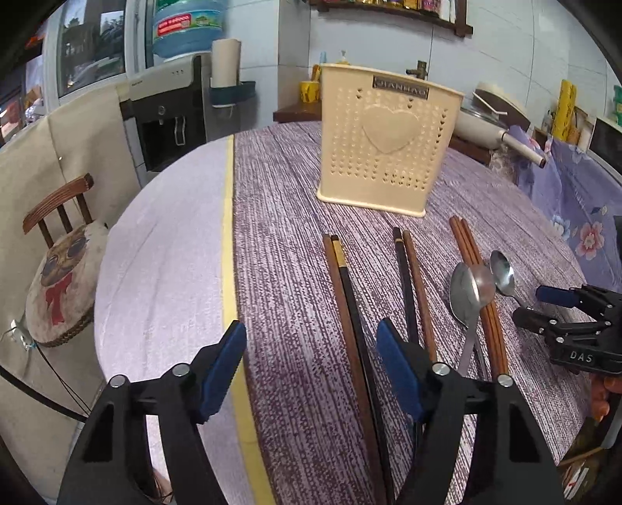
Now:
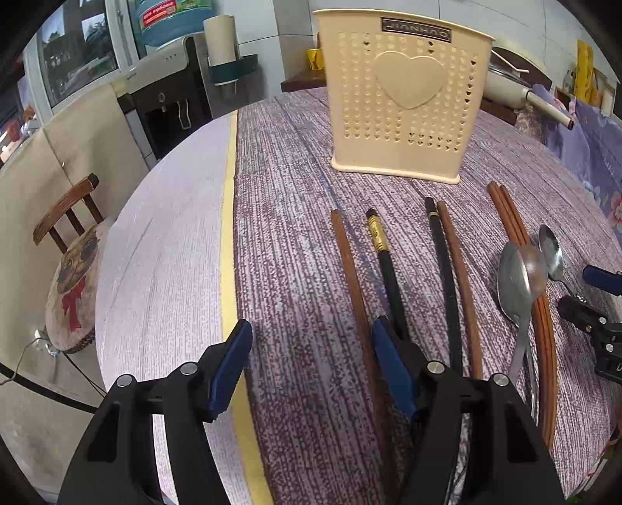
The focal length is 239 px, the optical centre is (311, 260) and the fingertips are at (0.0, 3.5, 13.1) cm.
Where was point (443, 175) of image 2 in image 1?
[410, 209]
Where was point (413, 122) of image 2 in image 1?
[389, 164]
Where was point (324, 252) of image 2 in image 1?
[309, 265]
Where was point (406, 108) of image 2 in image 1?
[384, 152]
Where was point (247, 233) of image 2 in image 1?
[245, 245]
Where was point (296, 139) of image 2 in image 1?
[287, 170]
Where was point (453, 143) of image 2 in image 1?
[420, 183]
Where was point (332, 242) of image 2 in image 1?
[315, 258]
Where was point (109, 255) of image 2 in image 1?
[112, 252]
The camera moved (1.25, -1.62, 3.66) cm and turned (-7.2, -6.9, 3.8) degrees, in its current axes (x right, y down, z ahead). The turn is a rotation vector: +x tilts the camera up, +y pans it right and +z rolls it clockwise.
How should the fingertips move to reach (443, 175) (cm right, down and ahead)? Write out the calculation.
Same point in image 1: (410, 209)
Lens distortion: too large to triangulate
Depth ~ 19.4 cm
Right of the camera ~ 12.7 cm
Down from the camera ~ -8.3 cm
Offset = (right, down, depth) - fingertips = (12.7, -8.3, 19.4) - (0.0, 3.5, 13.1) = (12.7, -11.8, 6.3) cm
Between the fingers? no
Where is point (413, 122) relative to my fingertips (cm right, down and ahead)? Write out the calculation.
Same point in image 1: (389, 164)
Lens distortion: too large to triangulate
Depth ~ 16.1 cm
Right of the camera ~ 8.5 cm
Down from the camera ~ -11.5 cm
Offset = (right, down, depth) - fingertips = (8.5, -11.5, 16.1) - (0.0, 3.5, 13.1) = (8.5, -15.0, 3.0) cm
Between the fingers? no
